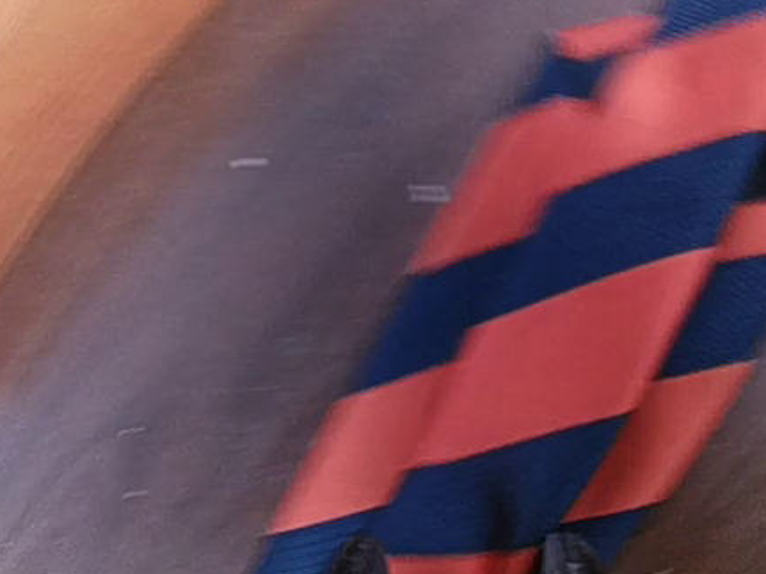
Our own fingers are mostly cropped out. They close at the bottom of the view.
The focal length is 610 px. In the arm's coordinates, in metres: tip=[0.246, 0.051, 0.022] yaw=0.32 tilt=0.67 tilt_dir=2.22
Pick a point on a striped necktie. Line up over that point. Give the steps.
Striped necktie: pixel (617, 251)
Going straight down, the gripper lands at: (471, 554)
Error right in the picture ≈ 0.027 m
Error up in the picture ≈ 0.053 m
Picture right, in the arm's axes = (cos(yaw), sin(yaw)) = (cos(0.32), sin(0.32)) = (0.949, 0.315)
Picture up, in the arm's axes = (-sin(yaw), cos(yaw)) = (-0.315, 0.949)
Move = error right * picture right + error up * picture up = 0.027 * (0.949, 0.315) + 0.053 * (-0.315, 0.949) = (0.009, 0.059) m
Goal = tip + move = (0.246, 0.051) + (0.009, 0.059) = (0.255, 0.110) m
Length of the move = sqrt(0.009^2 + 0.059^2) = 0.060 m
Lined up before the move (within 0.02 m)? 0.060 >= 0.02, so no
